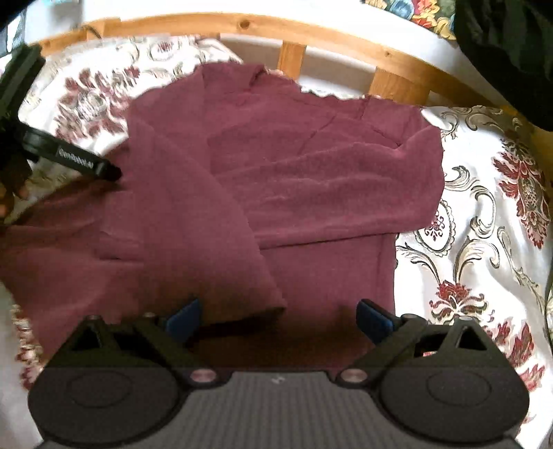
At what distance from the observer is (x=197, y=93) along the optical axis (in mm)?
323

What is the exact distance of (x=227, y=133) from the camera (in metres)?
0.291

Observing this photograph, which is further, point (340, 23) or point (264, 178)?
point (340, 23)

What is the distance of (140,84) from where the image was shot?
1.064 feet

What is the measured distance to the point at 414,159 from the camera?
261mm

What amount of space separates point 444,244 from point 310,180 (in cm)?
17.0

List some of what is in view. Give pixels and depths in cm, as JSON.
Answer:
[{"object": "wooden bed rail", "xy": [311, 31], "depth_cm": 36.4}, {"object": "flowered bedspread", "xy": [484, 241], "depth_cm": 21.8}]

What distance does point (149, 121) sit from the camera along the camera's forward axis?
285 millimetres

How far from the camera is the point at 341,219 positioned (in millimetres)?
233

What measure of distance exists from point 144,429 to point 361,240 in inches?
8.58

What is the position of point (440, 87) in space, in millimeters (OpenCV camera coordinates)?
(325, -307, 371)

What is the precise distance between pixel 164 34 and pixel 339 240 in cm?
55.5

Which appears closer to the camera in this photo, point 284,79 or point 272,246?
point 272,246

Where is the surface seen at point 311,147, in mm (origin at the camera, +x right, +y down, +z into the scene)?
(38, -107, 282)

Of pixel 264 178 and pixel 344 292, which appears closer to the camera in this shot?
pixel 344 292

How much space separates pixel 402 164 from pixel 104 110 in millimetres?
422

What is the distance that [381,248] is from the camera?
0.220m

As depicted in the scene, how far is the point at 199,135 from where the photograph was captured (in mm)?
285
